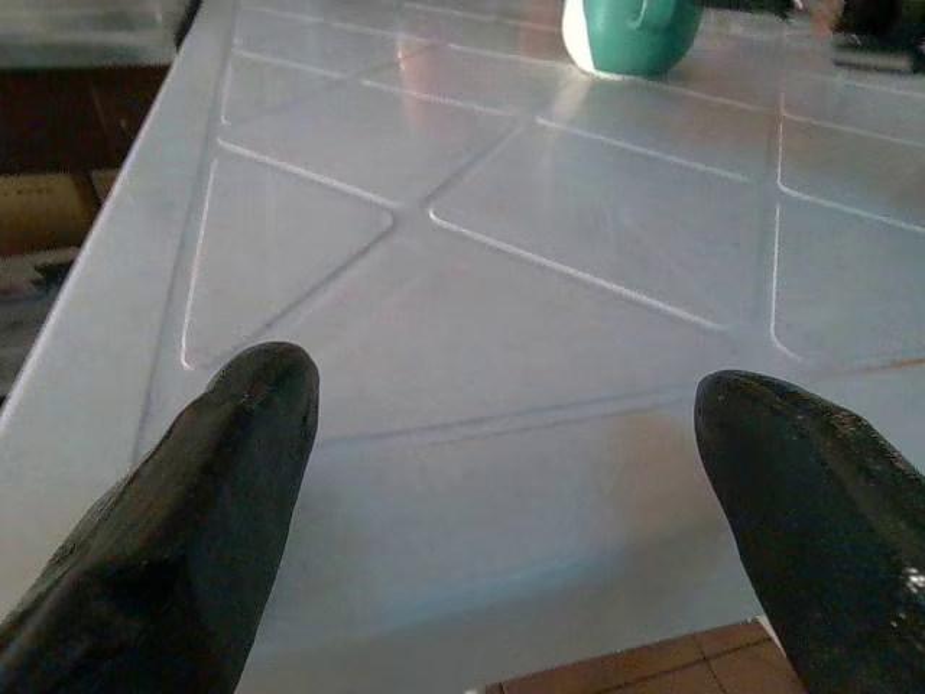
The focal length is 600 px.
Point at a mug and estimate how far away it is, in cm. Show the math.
Pixel: (632, 32)
Edge pixels: (562, 39), (693, 39)
Size in pixels = 693 - 562 = 131 px
Physical size ≈ 7.1 cm
Depth = focal length · physical size / size in pixels = 600 · 7.1 / 131 = 32.5 cm
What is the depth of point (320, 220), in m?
0.182
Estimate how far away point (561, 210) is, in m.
0.197
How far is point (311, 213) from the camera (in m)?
0.186
